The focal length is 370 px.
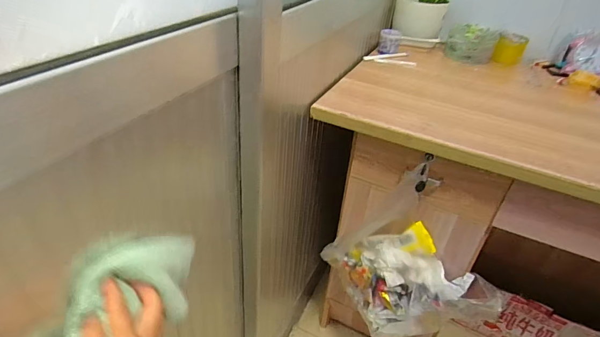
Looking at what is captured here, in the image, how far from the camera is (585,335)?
96.9cm

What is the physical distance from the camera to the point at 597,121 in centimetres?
81.0

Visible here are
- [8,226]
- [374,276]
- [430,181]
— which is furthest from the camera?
[374,276]

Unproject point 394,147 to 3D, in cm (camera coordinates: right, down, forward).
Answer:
(17.2, -3.7, 67.8)

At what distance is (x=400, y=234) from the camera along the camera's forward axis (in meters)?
0.73

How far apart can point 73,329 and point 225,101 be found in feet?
0.99

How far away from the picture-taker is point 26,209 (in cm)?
30.2

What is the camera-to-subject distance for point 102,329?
0.35 m

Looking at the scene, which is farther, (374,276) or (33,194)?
(374,276)

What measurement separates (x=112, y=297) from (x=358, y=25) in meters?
0.72

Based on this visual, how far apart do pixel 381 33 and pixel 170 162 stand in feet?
2.29

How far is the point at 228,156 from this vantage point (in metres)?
0.54

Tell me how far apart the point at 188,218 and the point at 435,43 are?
82.7 cm

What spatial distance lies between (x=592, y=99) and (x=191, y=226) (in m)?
0.90

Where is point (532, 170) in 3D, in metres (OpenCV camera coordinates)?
(0.349, 0.003, 0.562)

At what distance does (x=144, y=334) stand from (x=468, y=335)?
1081 millimetres

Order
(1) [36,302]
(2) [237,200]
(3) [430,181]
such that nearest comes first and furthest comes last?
(1) [36,302] → (2) [237,200] → (3) [430,181]

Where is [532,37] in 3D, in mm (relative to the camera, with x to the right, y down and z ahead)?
(587, -330, 946)

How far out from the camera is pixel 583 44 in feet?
2.88

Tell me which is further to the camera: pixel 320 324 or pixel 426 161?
pixel 320 324

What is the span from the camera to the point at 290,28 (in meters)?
0.51

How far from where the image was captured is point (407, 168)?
67.7 centimetres

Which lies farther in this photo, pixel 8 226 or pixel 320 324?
pixel 320 324
